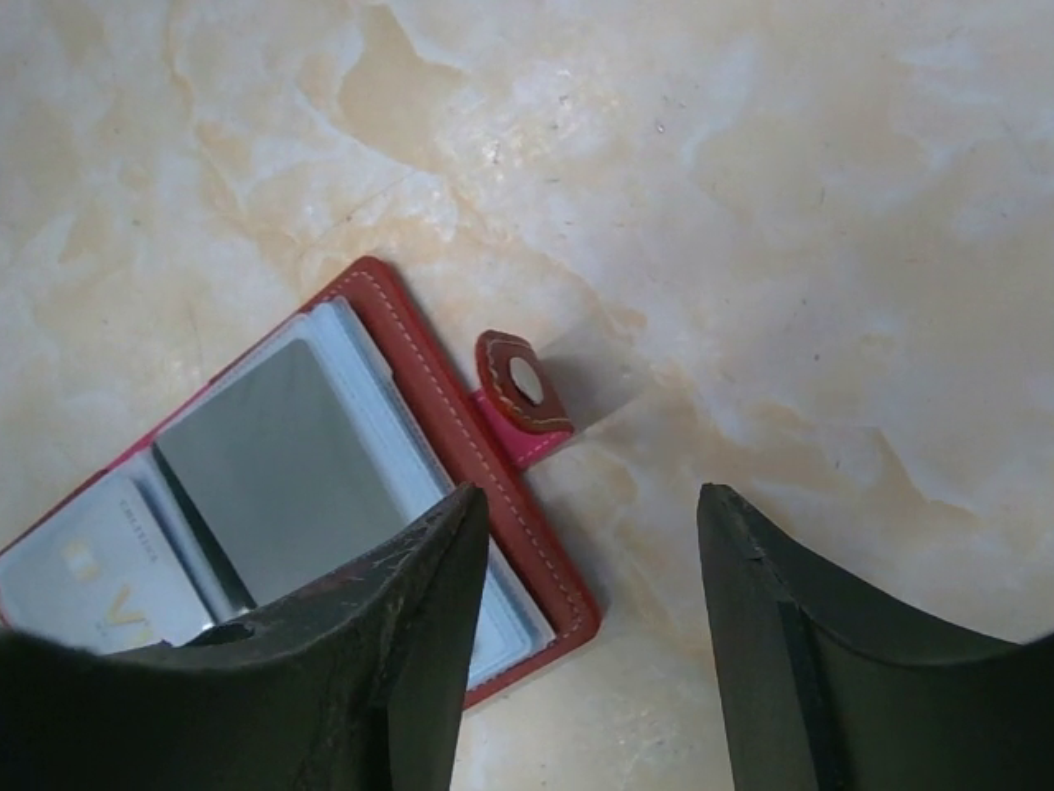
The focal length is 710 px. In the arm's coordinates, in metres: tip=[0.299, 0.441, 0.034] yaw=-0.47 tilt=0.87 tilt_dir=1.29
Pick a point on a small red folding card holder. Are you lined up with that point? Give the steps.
Small red folding card holder: pixel (494, 440)
Going straight down, the gripper lands at: (610, 489)
Offset right in the image: about -0.026 m
Offset up in the image: about 0.010 m
Image right, in the arm's axes = (cos(yaw), sin(yaw)) = (cos(-0.47), sin(-0.47)) = (0.892, -0.453)
Image up, in the arm's axes = (-sin(yaw), cos(yaw)) = (0.453, 0.892)
Move = offset right * image right + offset up * image up = -0.026 * (0.892, -0.453) + 0.010 * (0.453, 0.892) = (-0.019, 0.021) m
Target = tip + move = (0.299, 0.441) + (-0.019, 0.021) = (0.280, 0.462) m
Length of the move = sqrt((-0.019)^2 + 0.021^2) = 0.028 m
Lined up (within 0.02 m)? 0.028 >= 0.02, so no
